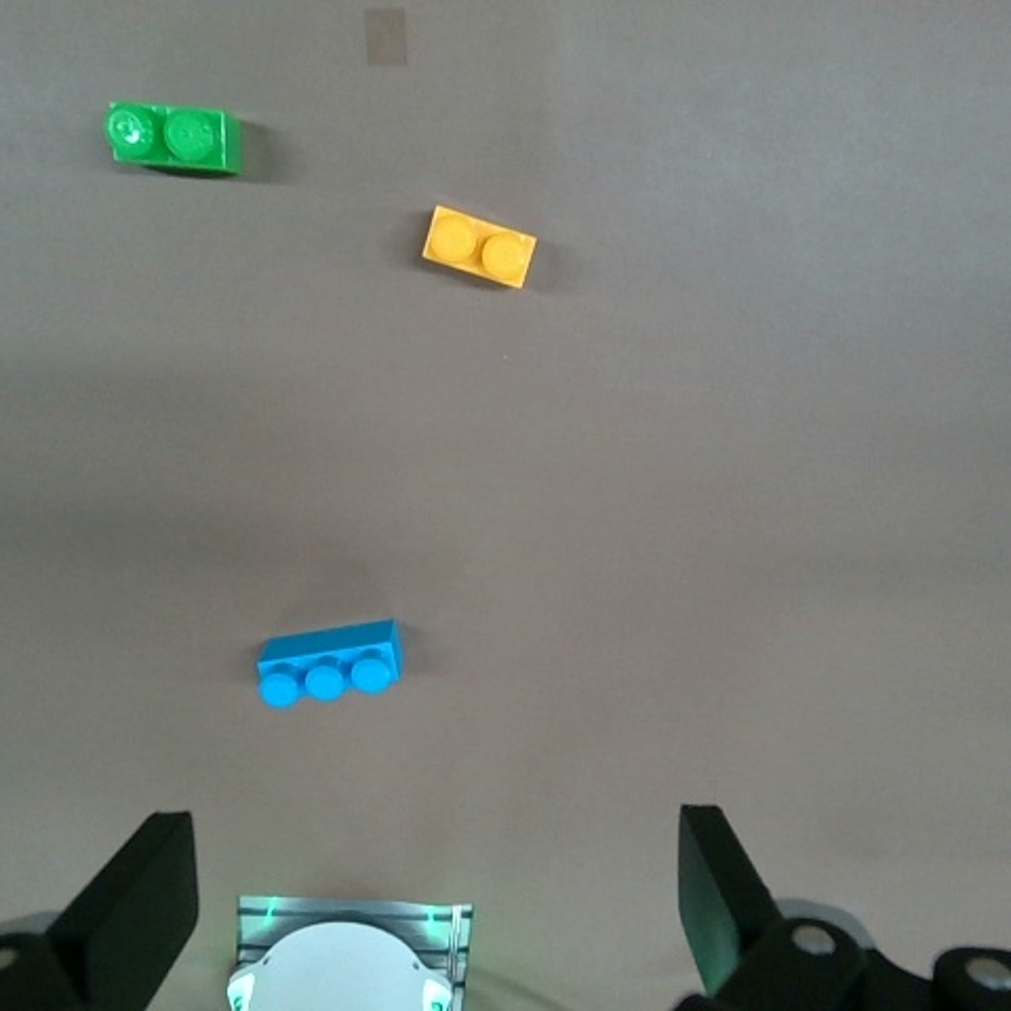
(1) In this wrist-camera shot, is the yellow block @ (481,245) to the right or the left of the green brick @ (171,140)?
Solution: Right.
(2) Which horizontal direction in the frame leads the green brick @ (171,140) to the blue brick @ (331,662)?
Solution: Right.
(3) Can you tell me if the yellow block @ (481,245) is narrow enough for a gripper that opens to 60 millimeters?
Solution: Yep.
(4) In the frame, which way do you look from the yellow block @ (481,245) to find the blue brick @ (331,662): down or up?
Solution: Down.
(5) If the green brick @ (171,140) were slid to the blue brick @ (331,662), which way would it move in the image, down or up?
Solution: Down.
